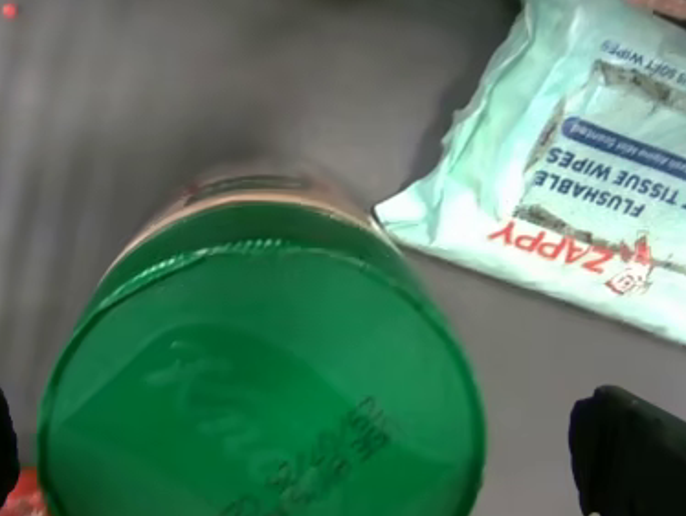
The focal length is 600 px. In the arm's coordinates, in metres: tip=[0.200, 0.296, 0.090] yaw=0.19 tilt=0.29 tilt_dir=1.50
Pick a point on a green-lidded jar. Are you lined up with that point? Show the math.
Green-lidded jar: at (261, 368)
Spot straight below the gripper: (297, 417)
Gap right in the image ≈ -0.006 m
Gap up in the image ≈ 0.018 m
Image right, in the arm's axes = (cos(yaw), sin(yaw)) = (cos(0.19), sin(0.19)) = (0.982, 0.189)
Image up, in the arm's axes = (-sin(yaw), cos(yaw)) = (-0.189, 0.982)
Move = gap right × image right + gap up × image up = -0.006 × (0.982, 0.189) + 0.018 × (-0.189, 0.982) = (-0.009, 0.017) m
Target = tip + move = (0.200, 0.296) + (-0.009, 0.017) = (0.191, 0.313) m
Length of the move = √((-0.009)² + 0.017²) = 0.019 m
Lined up (within 0.02 m)? 0.019 < 0.02, so yes
